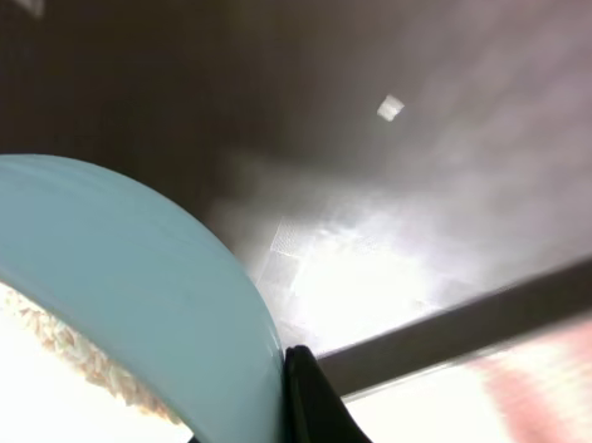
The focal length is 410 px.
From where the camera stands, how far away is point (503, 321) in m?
0.157

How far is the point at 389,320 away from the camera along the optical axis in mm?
156

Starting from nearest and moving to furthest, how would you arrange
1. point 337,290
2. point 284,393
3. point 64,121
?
point 284,393
point 64,121
point 337,290

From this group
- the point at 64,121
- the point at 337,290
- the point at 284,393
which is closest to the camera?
the point at 284,393

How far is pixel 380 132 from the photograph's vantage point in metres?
0.134

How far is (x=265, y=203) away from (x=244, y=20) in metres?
0.058

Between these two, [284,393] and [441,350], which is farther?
[441,350]

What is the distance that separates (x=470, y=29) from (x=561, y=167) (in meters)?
0.055

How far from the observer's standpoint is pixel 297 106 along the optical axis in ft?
0.427

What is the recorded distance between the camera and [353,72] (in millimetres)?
128

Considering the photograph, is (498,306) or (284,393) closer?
(284,393)

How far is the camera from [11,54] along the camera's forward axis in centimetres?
12.3

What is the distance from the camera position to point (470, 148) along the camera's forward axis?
0.136 meters

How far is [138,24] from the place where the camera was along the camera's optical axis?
4.78 inches

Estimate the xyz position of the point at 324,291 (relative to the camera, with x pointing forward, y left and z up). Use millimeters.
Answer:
(152, -10, -26)

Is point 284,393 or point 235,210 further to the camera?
point 235,210

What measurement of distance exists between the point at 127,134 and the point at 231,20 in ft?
0.162

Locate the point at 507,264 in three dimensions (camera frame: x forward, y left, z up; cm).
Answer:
(15.0, -7.6, -1.5)

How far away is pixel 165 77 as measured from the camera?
0.415 feet

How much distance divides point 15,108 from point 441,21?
5.39 inches

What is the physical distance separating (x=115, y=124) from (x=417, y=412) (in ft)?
0.529

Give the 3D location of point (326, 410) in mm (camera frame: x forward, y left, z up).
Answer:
(63, -5, -29)

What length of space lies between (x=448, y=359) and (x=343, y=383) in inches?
1.62
